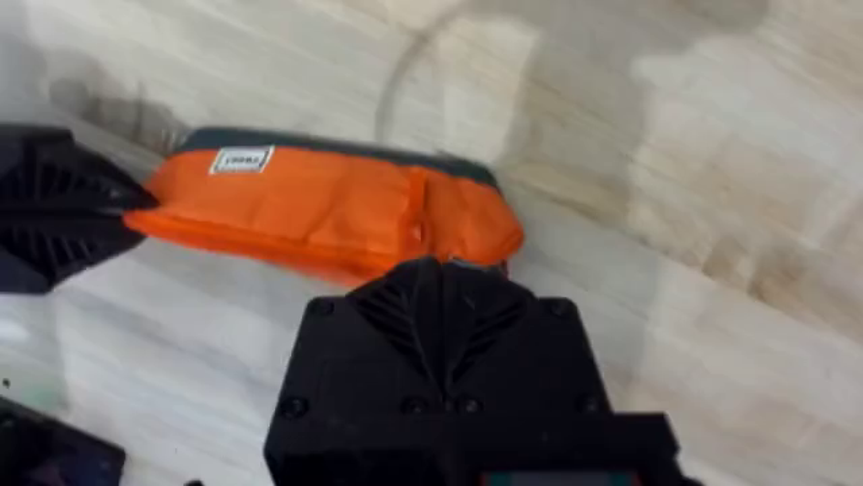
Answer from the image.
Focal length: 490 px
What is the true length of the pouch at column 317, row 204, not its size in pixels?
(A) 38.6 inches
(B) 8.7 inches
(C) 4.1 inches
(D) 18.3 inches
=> B
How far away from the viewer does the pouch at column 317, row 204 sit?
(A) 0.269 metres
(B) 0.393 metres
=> A
